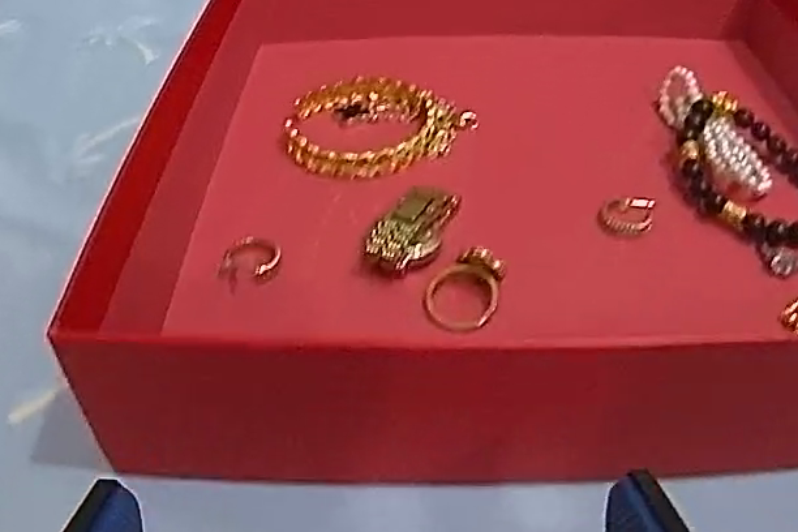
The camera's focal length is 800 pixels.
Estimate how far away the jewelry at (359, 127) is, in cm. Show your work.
Actual span ≈ 7.1 cm
Edge pixels: (283, 127), (470, 127)
Span in the image = 470 − 283 = 187 px
Distance = focal length × actual span ÷ span in the image = 800 × 7.1 ÷ 187 = 30.4 cm
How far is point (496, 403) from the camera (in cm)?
16.0
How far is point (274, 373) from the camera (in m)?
0.16
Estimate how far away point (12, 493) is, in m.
0.18
